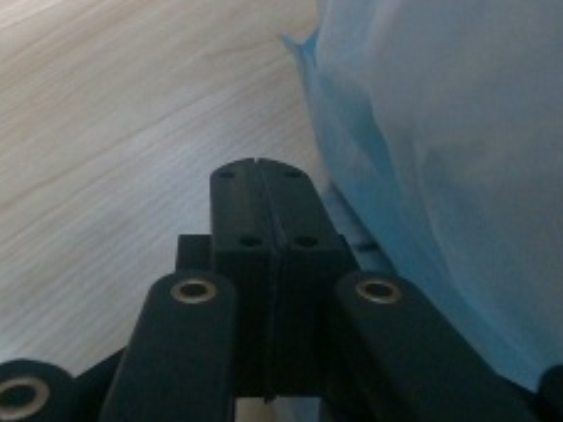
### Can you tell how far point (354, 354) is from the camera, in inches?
2.7 in

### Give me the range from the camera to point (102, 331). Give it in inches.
5.7 in

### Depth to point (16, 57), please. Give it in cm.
18.9 cm

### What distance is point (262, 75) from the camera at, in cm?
21.2 cm

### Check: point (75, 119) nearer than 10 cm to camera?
no

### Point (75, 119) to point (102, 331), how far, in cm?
7.8 cm

